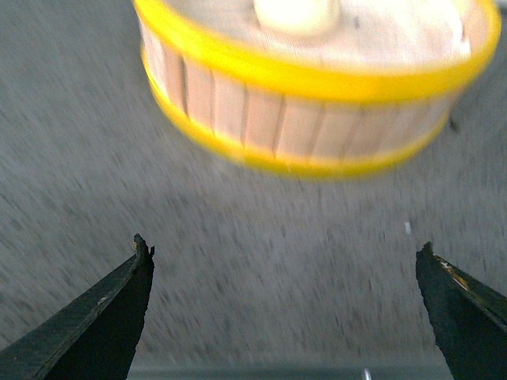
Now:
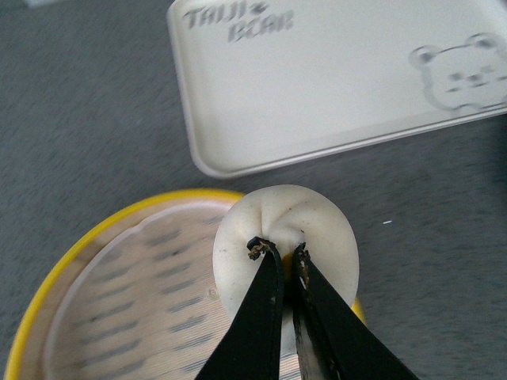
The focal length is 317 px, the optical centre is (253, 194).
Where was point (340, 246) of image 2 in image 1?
moved
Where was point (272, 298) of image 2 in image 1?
on the gripper
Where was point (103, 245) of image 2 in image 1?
out of view
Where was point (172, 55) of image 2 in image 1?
out of view
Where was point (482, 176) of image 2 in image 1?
out of view
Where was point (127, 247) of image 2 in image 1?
out of view
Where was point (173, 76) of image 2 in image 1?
out of view
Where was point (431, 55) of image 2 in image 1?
out of view
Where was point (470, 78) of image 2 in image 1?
out of view
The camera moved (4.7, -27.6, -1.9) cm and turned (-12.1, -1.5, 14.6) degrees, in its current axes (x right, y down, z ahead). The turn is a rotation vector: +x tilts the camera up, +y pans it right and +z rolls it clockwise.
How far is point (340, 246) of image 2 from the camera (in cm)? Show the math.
Same point in image 1: it moved, so can't triangulate
Depth ≈ 10.6 cm
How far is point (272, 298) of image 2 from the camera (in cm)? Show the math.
Same point in image 1: it moves with the camera, so can't triangulate
Depth ≈ 7.5 cm
